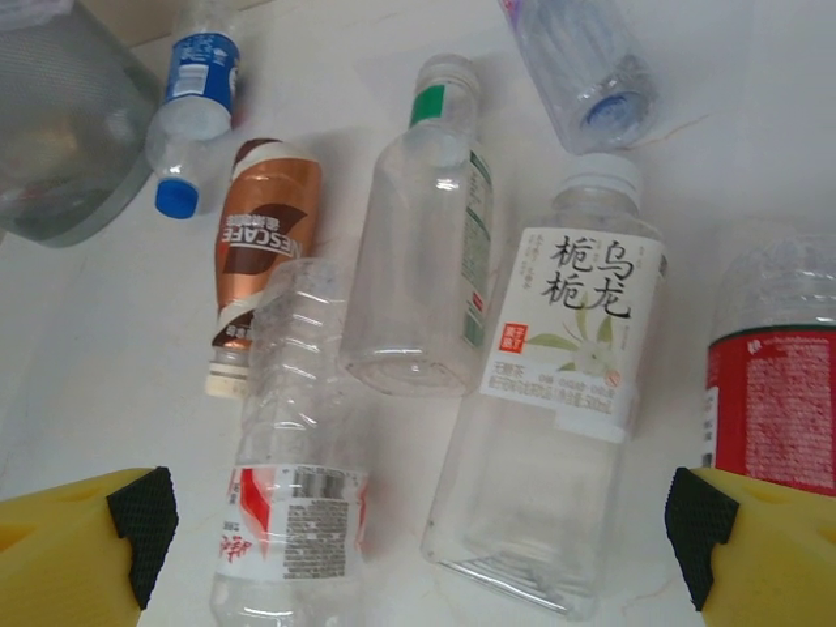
> Which horizontal way, in image terms, does the white-labelled bottle at <562, 391> need to be moved to align with the gripper?
Left
> To get to the red-labelled bottle at <771, 391>, must the white-labelled bottle at <562, 391> move right or left in the picture?
Right
